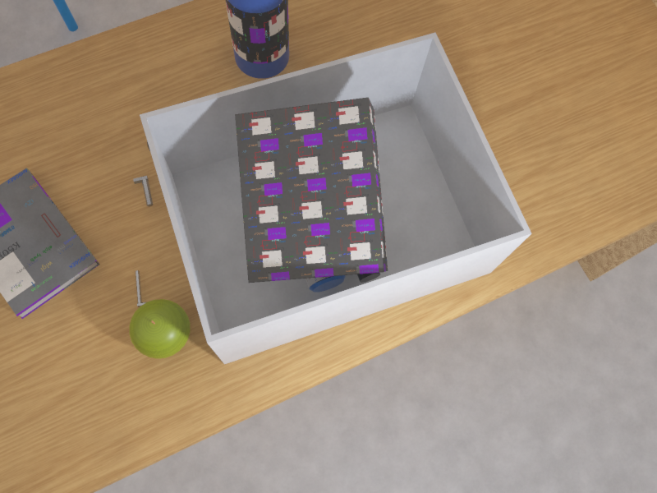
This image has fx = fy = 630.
In this image, is the box seen at [311, 191] over 1000 mm away from the camera? True or false?
False
Give me the depth of point [277, 240]. Report lengths in millimetres. Just the number.
756
Depth of point [294, 385] from the viewer in millimetres? Just the number.
847
Relative to the book seen at [36, 246], how far back does point [625, 444] sit in millimetres? Just the number.
622
Identify the one closer to the camera: point [330, 439] or the hex key seen at [145, 189].
hex key seen at [145, 189]
Where along the depth axis is point [11, 177], counting from the camera in millimetres? Just the number.
905
